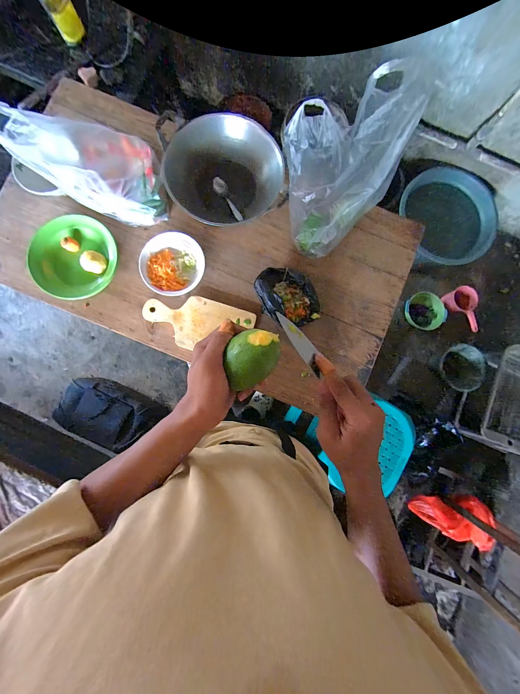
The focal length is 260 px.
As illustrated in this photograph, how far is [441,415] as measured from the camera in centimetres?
126.0

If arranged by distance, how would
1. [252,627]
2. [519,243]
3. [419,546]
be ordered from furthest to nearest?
1. [519,243]
2. [419,546]
3. [252,627]

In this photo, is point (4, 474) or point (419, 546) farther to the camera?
point (419, 546)

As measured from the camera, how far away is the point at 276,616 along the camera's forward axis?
159 mm

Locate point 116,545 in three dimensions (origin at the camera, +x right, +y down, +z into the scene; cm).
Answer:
(-10.6, 14.6, 19.2)

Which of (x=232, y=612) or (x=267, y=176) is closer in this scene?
(x=232, y=612)

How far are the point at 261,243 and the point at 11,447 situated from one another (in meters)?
1.041

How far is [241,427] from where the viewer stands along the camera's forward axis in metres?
0.561

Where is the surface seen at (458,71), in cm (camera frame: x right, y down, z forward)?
(76.2, -105.6, 99.5)

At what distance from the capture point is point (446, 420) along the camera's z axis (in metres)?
1.253

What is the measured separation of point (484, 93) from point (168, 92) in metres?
1.342

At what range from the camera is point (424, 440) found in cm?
127.9

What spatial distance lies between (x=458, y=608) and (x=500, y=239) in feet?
6.804

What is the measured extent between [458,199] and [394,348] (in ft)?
2.744

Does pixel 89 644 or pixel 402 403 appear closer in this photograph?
pixel 89 644

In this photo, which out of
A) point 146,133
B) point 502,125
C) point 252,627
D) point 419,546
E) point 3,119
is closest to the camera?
point 252,627

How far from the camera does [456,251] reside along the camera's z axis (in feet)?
4.833

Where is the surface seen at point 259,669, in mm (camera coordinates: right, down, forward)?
(0, 163, 131)

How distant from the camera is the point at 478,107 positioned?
107.4 centimetres

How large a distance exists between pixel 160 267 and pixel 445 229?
5.246 ft

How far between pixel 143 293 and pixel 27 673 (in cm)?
67.4

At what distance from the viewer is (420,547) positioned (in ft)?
4.481

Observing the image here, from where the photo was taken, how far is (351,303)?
70.3 centimetres
